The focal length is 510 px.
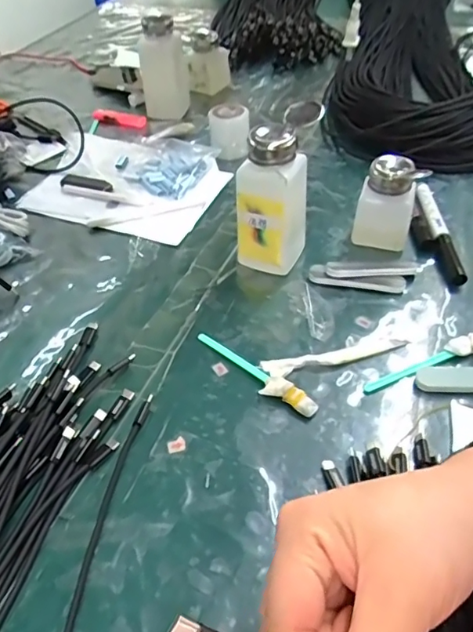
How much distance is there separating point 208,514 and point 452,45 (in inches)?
39.74

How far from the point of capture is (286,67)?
0.875 metres

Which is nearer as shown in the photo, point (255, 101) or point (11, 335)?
point (11, 335)

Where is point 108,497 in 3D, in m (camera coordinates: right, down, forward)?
(-0.085, 0.121, 0.333)

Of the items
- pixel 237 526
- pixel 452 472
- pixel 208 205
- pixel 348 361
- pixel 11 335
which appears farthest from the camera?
pixel 208 205

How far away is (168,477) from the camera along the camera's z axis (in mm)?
341

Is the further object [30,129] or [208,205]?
[30,129]

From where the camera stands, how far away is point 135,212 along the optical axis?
567 millimetres

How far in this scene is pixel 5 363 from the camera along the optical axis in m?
0.423

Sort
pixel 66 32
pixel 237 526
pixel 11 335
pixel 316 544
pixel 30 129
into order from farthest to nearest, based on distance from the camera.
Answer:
1. pixel 66 32
2. pixel 30 129
3. pixel 11 335
4. pixel 237 526
5. pixel 316 544

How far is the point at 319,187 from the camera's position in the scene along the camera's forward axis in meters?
0.603

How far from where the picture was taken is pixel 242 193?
1.447 ft

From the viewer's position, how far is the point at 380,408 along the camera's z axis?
37.2cm

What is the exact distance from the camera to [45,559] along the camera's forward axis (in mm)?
307

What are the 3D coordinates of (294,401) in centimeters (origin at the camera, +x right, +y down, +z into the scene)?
(4.2, 6.3, 37.1)

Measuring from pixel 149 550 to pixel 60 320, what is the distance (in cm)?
23.4

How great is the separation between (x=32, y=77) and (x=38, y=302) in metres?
0.623

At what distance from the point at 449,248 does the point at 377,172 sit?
0.345 feet

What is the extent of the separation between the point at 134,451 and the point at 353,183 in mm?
410

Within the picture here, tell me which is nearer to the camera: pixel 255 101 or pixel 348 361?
pixel 348 361

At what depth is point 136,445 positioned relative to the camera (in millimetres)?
360

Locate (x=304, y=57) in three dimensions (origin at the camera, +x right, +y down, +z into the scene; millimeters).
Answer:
(117, -446, 894)

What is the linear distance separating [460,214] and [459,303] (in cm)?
14.6
